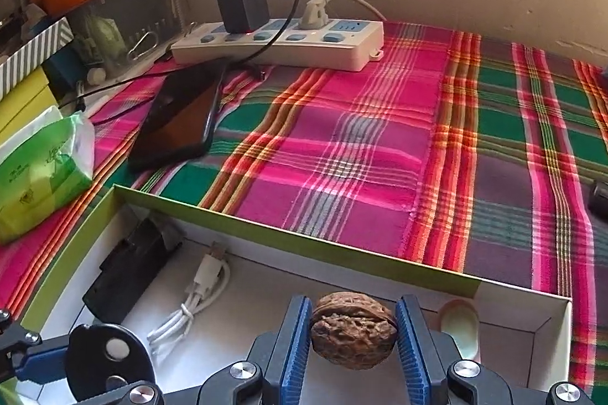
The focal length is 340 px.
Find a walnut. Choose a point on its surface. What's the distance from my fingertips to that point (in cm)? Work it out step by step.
Where the fingertips would meet: at (353, 313), depth ≈ 12.9 cm
Walnut: at (353, 331), depth ≈ 10.4 cm
Forward = object depth - fingertip depth = 10.4 - 12.9 = -2.5 cm
Right of the fingertips ≈ 0.0 cm
Down from the fingertips ≈ -0.1 cm
Distance = sqrt(forward^2 + right^2 + down^2) = sqrt((-2.5)^2 + 0.0^2 + (-0.1)^2) = 2.5 cm
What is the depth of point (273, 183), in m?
0.202
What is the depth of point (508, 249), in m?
0.163
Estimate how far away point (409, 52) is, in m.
0.309
